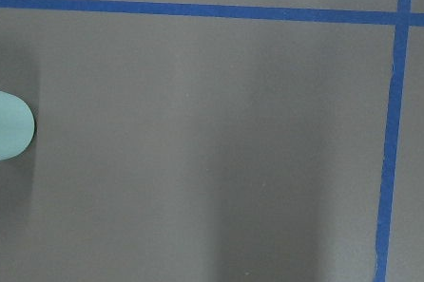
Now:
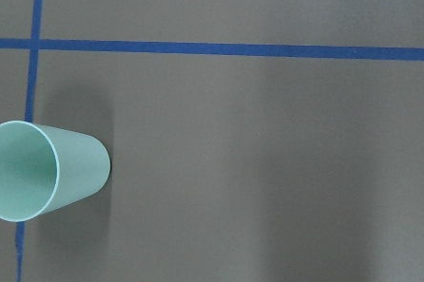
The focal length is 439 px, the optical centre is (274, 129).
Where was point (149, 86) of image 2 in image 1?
[77, 45]
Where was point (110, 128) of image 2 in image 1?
[36, 88]
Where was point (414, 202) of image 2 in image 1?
[340, 165]
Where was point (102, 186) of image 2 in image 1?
[24, 148]
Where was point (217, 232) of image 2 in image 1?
[143, 195]
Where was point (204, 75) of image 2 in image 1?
[134, 34]
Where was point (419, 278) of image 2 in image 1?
[342, 241]
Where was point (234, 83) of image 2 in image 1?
[163, 43]
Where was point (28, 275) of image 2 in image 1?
out of view
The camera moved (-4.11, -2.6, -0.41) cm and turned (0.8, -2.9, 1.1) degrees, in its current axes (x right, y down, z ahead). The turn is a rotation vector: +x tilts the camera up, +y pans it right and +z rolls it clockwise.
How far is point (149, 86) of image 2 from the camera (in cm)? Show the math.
Same point in image 1: (77, 45)
Lens distortion: small
Without the rotation = (77, 45) rotated by (-0.8, 2.9, -1.1) degrees = (102, 57)
Shift in x = 102 - 149 = -47 px
Pixels from centre = 102 - 274 = -172 px
Depth = (focal length * move right - pixels from centre * move ahead) / shift = (439 * (-4.11) - (-172) * (-0.41)) / (-47) = (-1804.29 - 70.52) / (-47) = -1874.81 / (-47) = 39.9 cm
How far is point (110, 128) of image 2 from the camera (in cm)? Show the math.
Same point in image 1: (36, 88)
Lens distortion: small
Without the rotation = (36, 88) rotated by (-0.8, 2.9, -1.1) degrees = (64, 99)
Shift in x = 64 - 110 = -46 px
Pixels from centre = 64 - 274 = -210 px
Depth = (focal length * move right - pixels from centre * move ahead) / shift = (439 * (-4.11) - (-210) * (-0.41)) / (-46) = (-1804.29 - 86.1) / (-46) = -1890.39 / (-46) = 41.1 cm
